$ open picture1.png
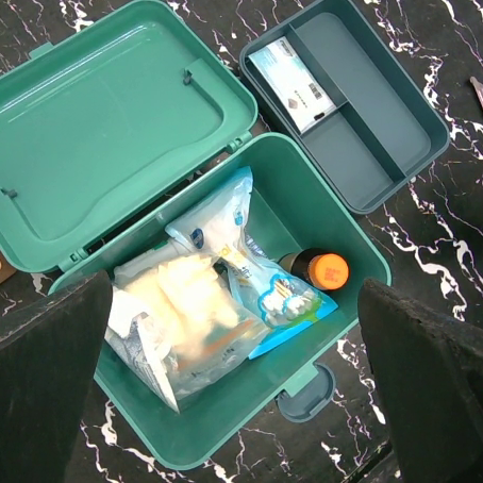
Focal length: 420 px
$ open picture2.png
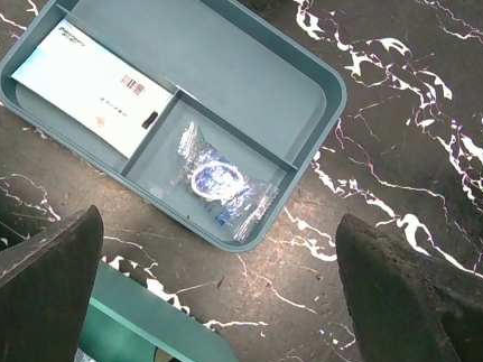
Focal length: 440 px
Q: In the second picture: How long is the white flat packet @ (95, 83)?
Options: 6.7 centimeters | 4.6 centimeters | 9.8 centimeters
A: 9.8 centimeters
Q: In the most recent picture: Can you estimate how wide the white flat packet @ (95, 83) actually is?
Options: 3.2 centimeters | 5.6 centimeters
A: 5.6 centimeters
